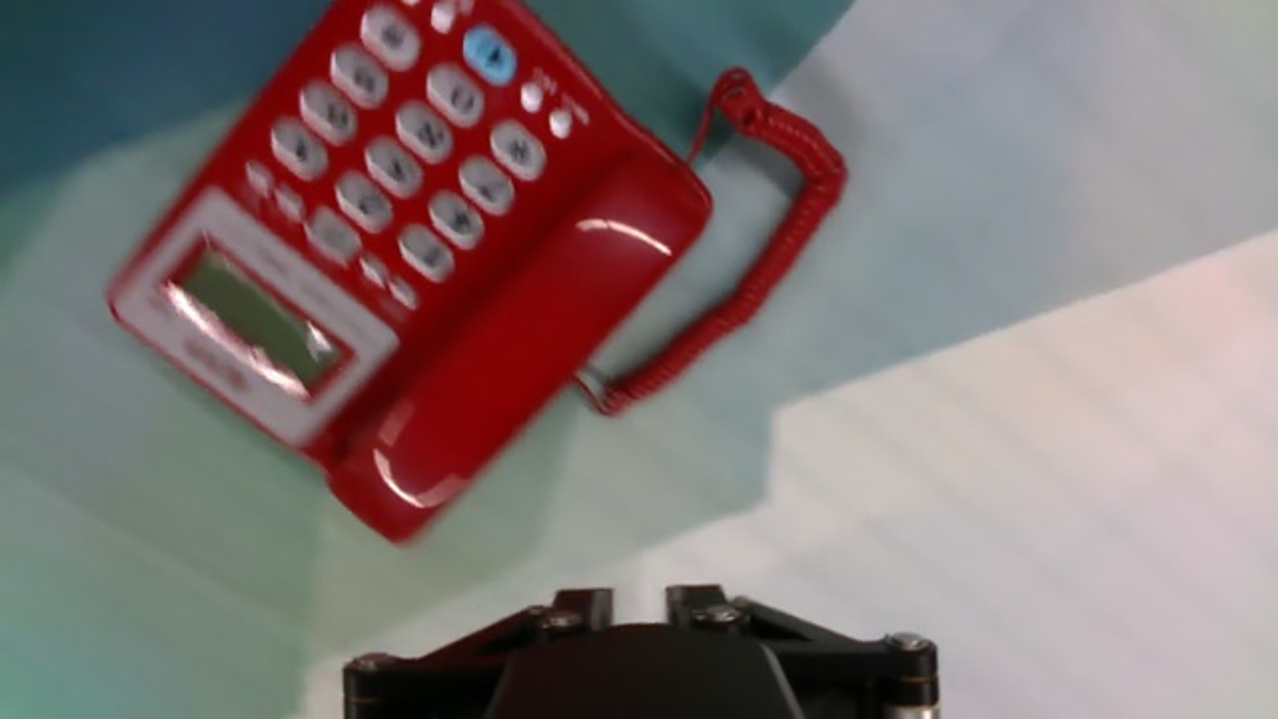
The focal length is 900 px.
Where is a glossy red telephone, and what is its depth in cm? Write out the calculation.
Location: (436, 216)
Edges: (263, 429), (569, 54)
Size in pixels = sqrt((569 - 263)**2 + (429 - 54)**2) = 484 px
Actual size ~ 19.5 cm
Depth = focal length * actual size / size in pixels = 900 * 19.5 / 484 = 36.3 cm
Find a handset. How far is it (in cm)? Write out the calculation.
Location: (516, 352)
Edges: (362, 517), (688, 171)
Size in pixels = sqrt((688 - 362)**2 + (517 - 171)**2) = 475 px
Actual size ~ 20.0 cm
Depth = focal length * actual size / size in pixels = 900 * 20.0 / 475 = 37.9 cm
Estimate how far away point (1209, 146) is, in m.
0.364
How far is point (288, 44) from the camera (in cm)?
36.6
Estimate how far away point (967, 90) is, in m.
0.359
